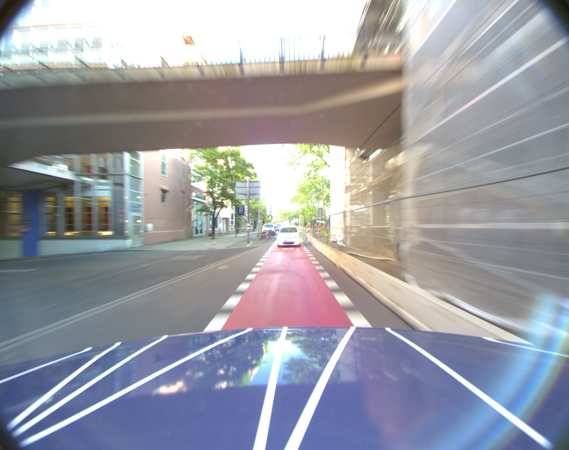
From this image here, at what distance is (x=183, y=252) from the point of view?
13019mm

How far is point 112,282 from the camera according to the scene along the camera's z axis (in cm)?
628

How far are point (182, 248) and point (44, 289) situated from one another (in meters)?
9.42

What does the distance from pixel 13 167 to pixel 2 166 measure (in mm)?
337

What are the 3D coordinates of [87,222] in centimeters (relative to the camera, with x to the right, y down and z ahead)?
(-1851, -46, 1863)

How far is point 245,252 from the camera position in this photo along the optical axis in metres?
12.3

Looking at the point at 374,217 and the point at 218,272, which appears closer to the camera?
the point at 218,272

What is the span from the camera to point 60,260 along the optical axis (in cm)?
1164

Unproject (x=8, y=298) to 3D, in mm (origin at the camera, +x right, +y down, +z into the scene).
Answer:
(-6809, 1752, 4911)

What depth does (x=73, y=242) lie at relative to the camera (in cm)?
1366

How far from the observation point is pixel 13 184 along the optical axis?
11.9 meters

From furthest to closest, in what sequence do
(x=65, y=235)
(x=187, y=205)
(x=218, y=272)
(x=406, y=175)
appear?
(x=187, y=205) → (x=65, y=235) → (x=218, y=272) → (x=406, y=175)

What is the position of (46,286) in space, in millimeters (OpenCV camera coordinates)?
(-7035, 1738, 5875)

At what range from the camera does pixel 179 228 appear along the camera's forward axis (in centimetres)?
2021

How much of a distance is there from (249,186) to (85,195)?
1208cm

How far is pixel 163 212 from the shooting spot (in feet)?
57.6

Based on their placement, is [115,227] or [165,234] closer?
[115,227]

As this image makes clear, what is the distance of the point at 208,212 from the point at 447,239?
2183 centimetres

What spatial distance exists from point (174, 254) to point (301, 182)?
29.4 meters

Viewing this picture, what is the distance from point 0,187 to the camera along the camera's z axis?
12086mm

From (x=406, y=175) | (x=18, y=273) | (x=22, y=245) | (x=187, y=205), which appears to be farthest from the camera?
(x=187, y=205)

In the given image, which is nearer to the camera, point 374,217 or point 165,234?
point 374,217

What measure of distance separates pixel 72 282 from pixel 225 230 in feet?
94.1
